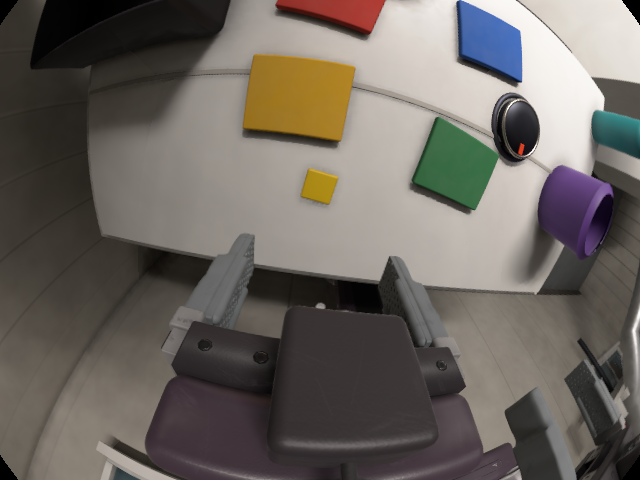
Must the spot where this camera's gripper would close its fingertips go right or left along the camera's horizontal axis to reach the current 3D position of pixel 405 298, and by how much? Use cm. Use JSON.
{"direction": "right", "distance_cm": 4.5}

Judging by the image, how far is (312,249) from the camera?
1.384 feet

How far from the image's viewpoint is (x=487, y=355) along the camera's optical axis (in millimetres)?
985

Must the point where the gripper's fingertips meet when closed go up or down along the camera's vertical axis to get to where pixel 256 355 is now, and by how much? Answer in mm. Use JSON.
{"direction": "down", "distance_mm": 19}

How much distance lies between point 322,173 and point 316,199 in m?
0.044

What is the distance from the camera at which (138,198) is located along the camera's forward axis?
0.365 metres

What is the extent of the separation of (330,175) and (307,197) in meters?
0.051

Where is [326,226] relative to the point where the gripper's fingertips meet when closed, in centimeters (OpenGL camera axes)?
(1.1, 3.9, -24.2)

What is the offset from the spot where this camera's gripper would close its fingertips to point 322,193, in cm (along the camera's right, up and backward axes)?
(0.4, 8.9, -20.6)

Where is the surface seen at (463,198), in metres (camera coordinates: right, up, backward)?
(0.256, 0.074, -0.356)

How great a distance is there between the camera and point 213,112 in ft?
0.991

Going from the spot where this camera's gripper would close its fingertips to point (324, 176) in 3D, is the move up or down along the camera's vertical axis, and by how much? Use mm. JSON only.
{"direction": "up", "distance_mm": 114}

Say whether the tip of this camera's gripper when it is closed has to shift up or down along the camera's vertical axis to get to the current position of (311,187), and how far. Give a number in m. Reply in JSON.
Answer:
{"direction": "up", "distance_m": 0.098}

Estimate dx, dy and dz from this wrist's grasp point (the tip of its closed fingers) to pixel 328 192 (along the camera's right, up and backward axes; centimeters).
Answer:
(1.3, 9.1, -20.5)

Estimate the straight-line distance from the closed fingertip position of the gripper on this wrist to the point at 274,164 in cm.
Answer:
24.3

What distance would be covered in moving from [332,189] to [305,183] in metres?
0.043

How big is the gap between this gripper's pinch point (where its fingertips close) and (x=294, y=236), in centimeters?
25.6

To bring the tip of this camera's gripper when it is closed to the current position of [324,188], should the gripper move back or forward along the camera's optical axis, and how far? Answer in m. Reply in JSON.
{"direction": "forward", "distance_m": 0.202}

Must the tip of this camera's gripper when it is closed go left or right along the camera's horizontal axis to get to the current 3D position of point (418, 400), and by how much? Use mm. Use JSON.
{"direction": "right", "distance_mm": 19}

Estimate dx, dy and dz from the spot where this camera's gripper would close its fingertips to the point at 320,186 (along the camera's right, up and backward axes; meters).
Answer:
(0.001, 0.099, -0.200)
